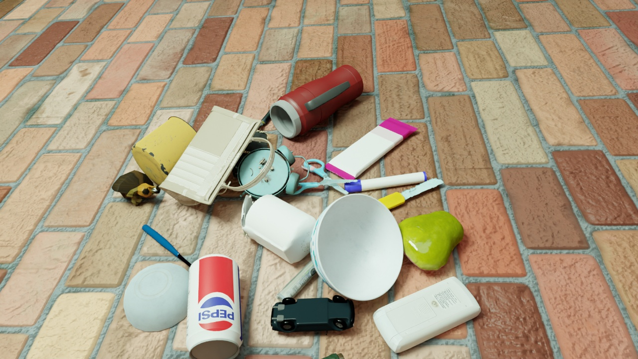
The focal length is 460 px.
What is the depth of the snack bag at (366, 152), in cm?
86.7
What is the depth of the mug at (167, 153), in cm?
84.6
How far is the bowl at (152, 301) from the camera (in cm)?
65.6
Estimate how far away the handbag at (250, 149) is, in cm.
87.1
